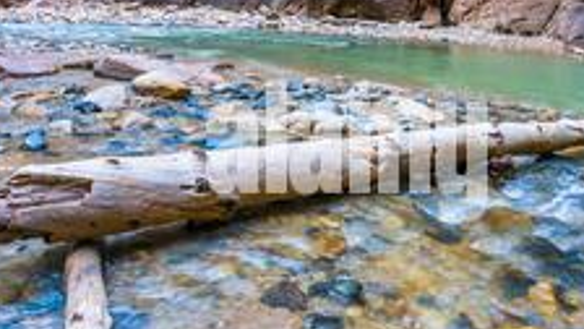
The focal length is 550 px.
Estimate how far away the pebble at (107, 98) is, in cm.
420.3
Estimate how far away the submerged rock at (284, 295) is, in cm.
178.3
